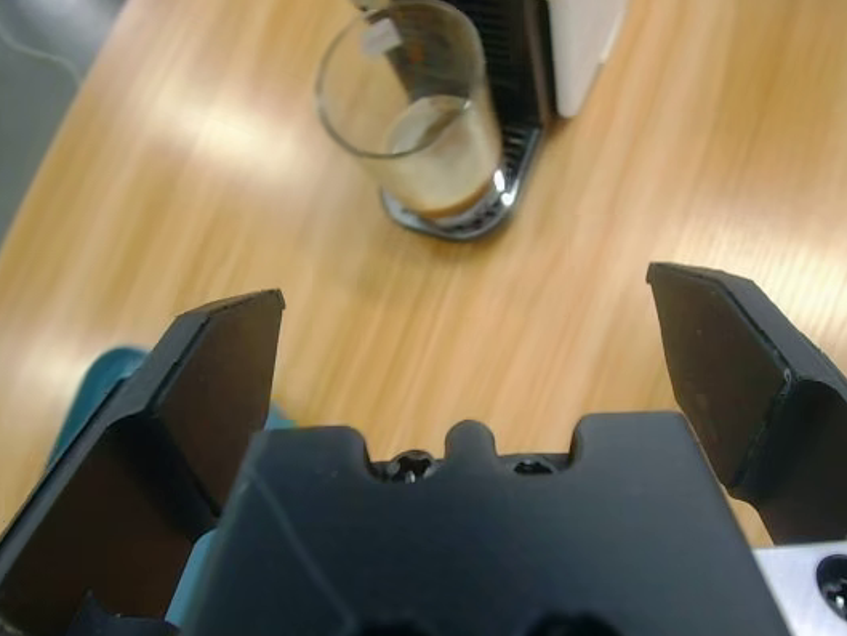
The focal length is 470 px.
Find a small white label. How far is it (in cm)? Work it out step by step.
Location: (381, 36)
Endpoints: (362, 46), (396, 29)
Size in pixels = √((396 - 362)² + (46 - 29)²) = 38 px
Real size ≈ 1.7 cm
Distance = focal length × real size / size in pixels = 470 × 1.7 / 38 = 21.0 cm
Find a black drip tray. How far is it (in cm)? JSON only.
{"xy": [521, 138], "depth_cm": 26.6}
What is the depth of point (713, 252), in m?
0.25
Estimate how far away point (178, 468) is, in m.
0.08
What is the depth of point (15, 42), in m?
1.67
